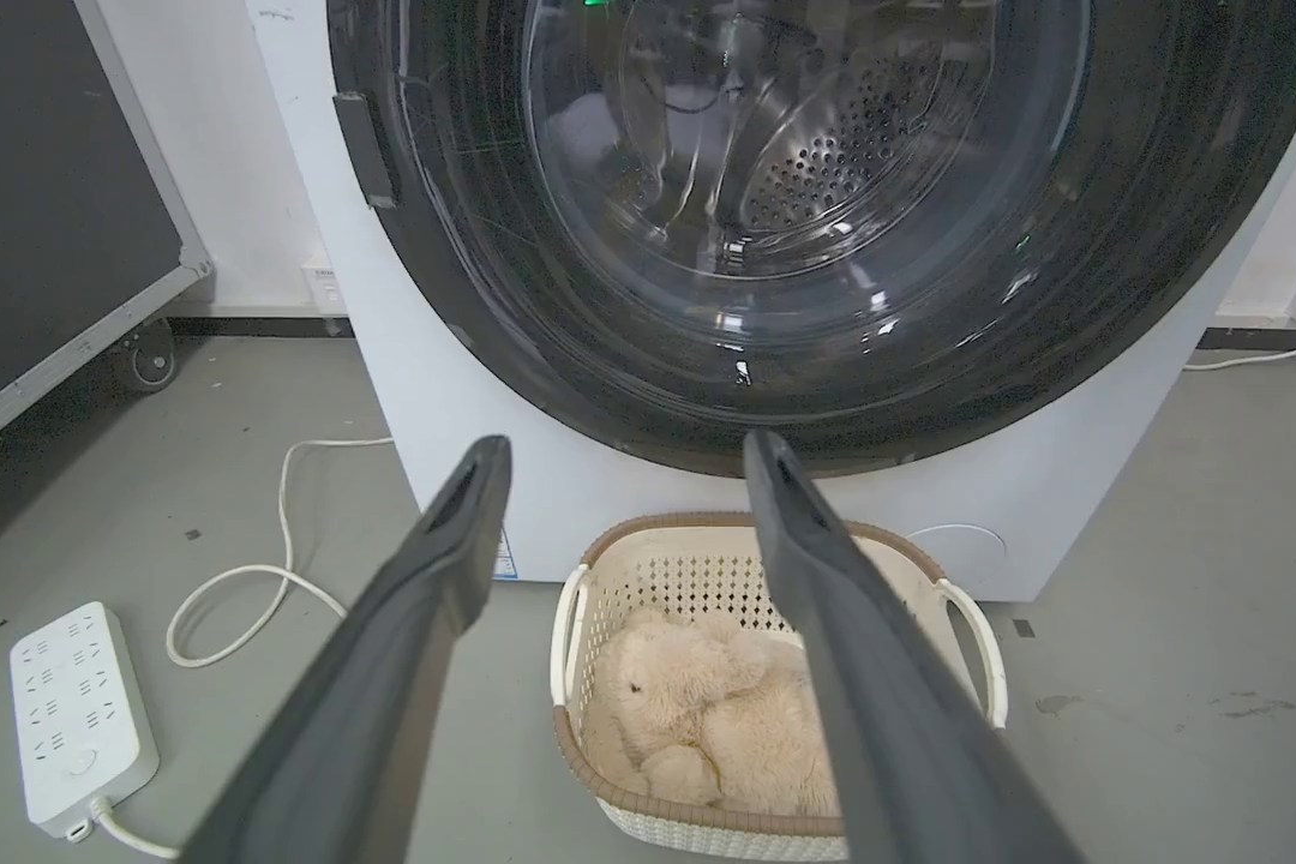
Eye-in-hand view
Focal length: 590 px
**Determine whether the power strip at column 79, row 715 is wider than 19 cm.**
nope

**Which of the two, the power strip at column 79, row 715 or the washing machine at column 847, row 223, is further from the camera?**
the power strip

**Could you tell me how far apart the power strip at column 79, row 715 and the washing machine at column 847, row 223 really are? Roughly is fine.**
80 cm

